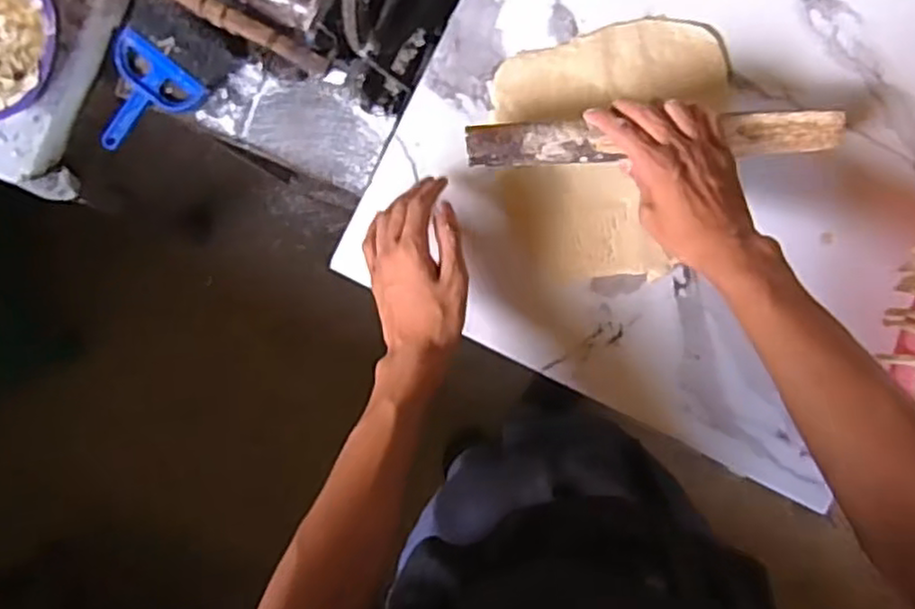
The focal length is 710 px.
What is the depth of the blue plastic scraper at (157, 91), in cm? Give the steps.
Edges: (120, 30), (119, 147)
Actual size ≈ 15.0 cm
Apparent size = √((120 - 119)² + (147 - 30)²) = 117 px
Depth = focal length · actual size / apparent size = 710 · 15.0 / 117 = 91.0 cm
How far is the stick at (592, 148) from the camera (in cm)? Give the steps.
Edges: (467, 145), (845, 131)
Actual size ≈ 31.4 cm
Apparent size = √((845 - 467)² + (145 - 131)²) = 378 px
Depth = focal length · actual size / apparent size = 710 · 31.4 / 378 = 59.0 cm
